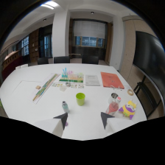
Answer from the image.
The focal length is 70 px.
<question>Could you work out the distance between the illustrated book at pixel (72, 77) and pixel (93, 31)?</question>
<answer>4.63m</answer>
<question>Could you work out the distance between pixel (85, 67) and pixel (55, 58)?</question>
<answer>1.00m</answer>
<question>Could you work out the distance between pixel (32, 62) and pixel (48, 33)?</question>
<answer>2.97m</answer>
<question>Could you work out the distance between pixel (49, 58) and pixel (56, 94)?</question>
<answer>5.46m</answer>
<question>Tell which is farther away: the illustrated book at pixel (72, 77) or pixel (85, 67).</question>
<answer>Pixel (85, 67)</answer>
